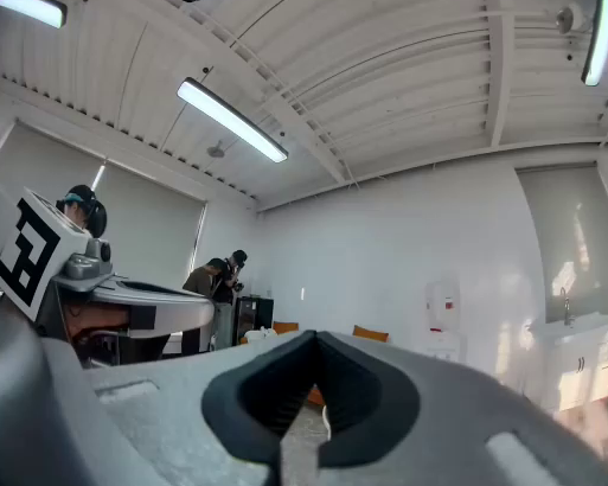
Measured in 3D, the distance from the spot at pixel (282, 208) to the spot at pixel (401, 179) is 226 centimeters.
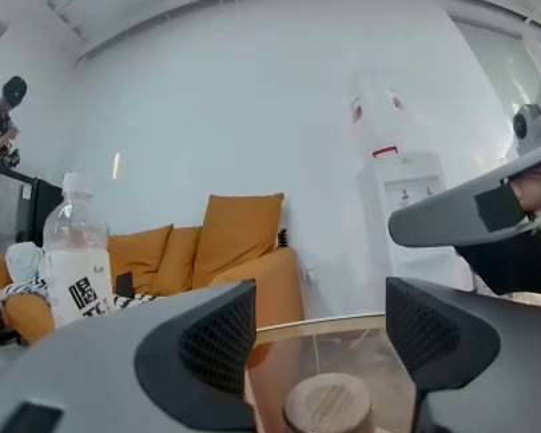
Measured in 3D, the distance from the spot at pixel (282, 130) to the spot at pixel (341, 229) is 67 centimeters.
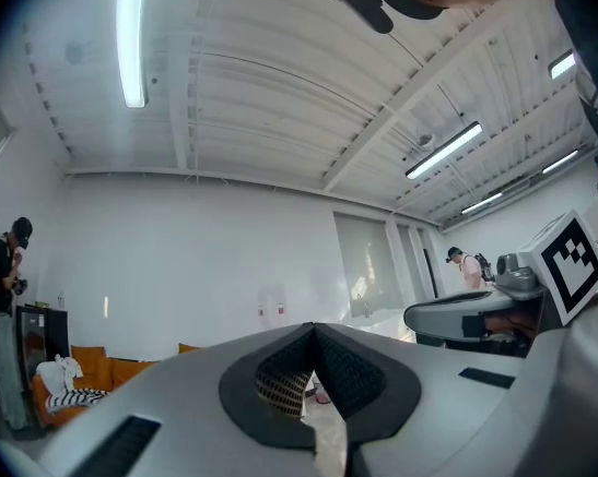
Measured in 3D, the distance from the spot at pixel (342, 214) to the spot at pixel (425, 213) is 312 centimeters.
